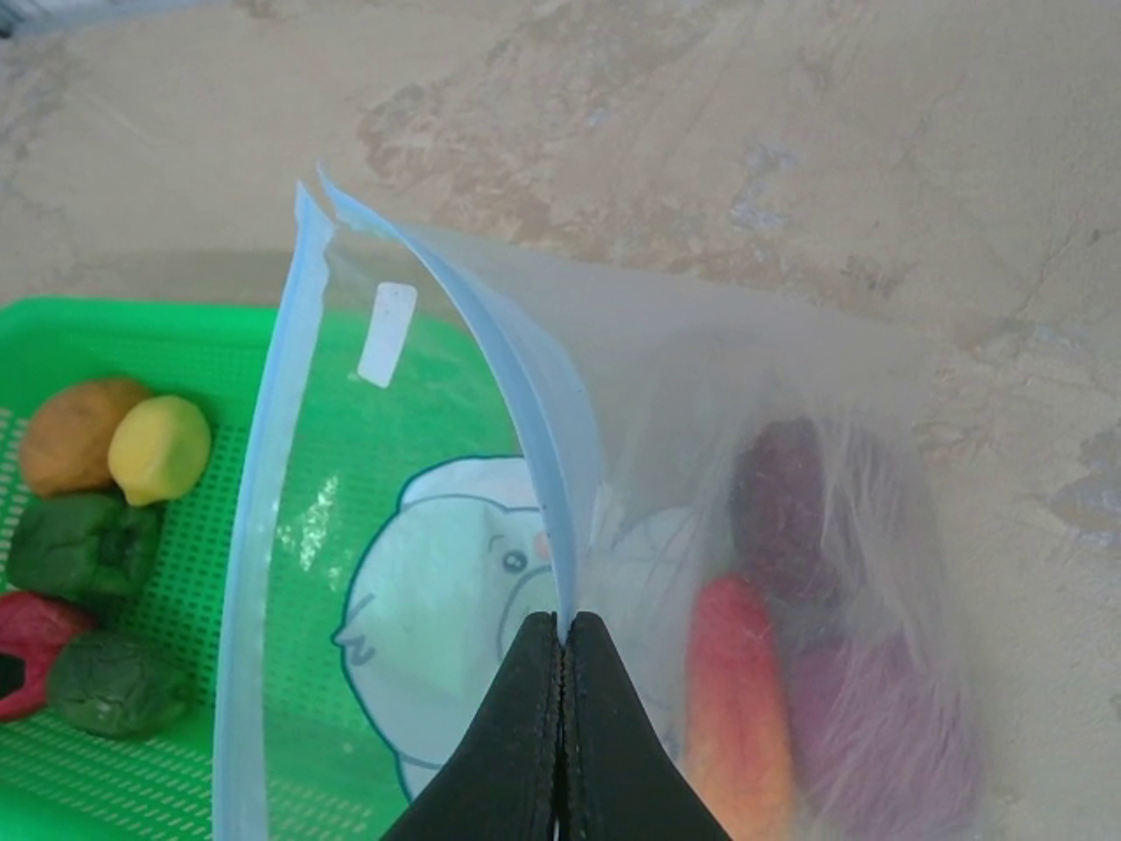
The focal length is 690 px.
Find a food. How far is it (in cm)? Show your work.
Location: (63, 447)
Opposite edges: (50, 496), (103, 378)
Size in pixels = sqrt((103 - 50)^2 + (496 - 378)^2) = 129 px
True size ≈ 7.8 cm
Distance from the camera = focal length * true size / size in pixels = 690 * 7.8 / 129 = 41.7 cm
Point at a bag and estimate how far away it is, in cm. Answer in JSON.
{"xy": [675, 524], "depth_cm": 34.3}
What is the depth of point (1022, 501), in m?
0.310
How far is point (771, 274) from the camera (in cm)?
37.4
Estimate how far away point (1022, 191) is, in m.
0.345
